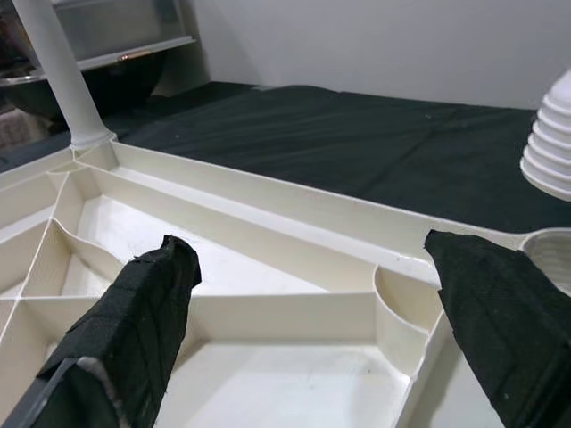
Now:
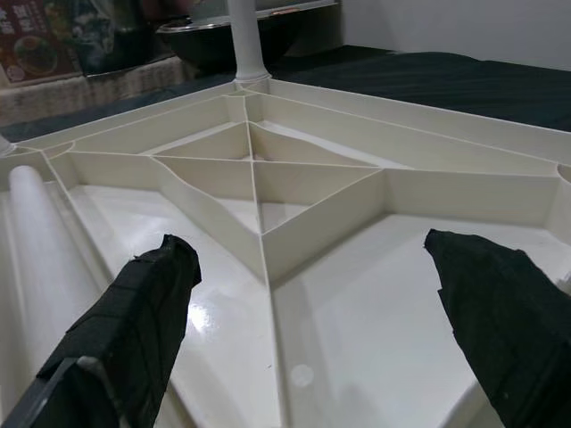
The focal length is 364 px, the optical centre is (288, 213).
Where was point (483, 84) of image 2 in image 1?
[334, 124]
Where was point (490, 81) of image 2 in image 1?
[341, 119]
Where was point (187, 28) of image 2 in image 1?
[27, 79]
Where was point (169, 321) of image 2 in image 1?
on the gripper
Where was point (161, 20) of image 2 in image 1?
out of view
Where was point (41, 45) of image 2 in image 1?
out of view
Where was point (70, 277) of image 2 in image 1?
out of view
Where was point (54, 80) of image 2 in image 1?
out of view
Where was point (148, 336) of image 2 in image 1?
on the gripper
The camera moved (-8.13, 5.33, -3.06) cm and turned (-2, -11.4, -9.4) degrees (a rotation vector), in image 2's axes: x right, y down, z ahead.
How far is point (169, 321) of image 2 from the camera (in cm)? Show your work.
In image 1: it moves with the camera, so can't triangulate
Estimated depth ≈ 8.3 cm
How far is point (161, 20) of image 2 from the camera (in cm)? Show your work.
In image 1: out of view, so can't triangulate
Estimated depth ≈ 93.1 cm
